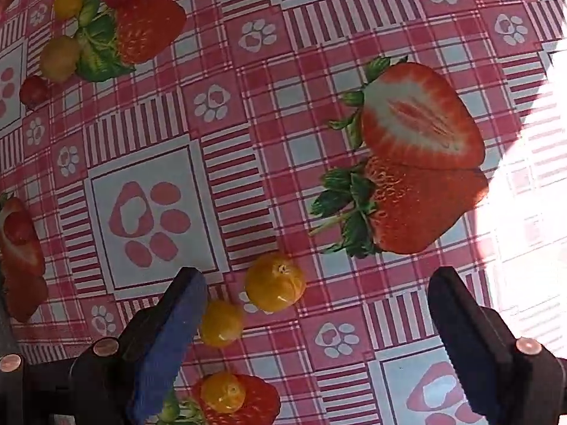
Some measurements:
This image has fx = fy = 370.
If the yellow-orange tomato at (273, 278) is tapped gently on its left side as the camera sees it, so it shifts a bit, are the red fruit at (415, 123) and the yellow-orange tomato at (273, 278) further apart or closer together afterwards?
Answer: closer together
To slide the red fruit at (415, 123) horizontally in the image until it touches the yellow-orange tomato at (273, 278), which way does the red fruit at (415, 123) move, right or left?
Answer: left
The left gripper takes the yellow-orange tomato at (273, 278) and the right gripper takes the red fruit at (415, 123), both held across their width. Which gripper is opened further, right arm or left arm?
Answer: right arm
If a banner gradually covered the image from the top down, which of the red fruit at (415, 123) or the yellow-orange tomato at (273, 278) would be hidden first?
Answer: the red fruit
Which one would leave more free room on a small plate if set down on it, the red fruit at (415, 123) or the yellow-orange tomato at (273, 278)?
Answer: the yellow-orange tomato
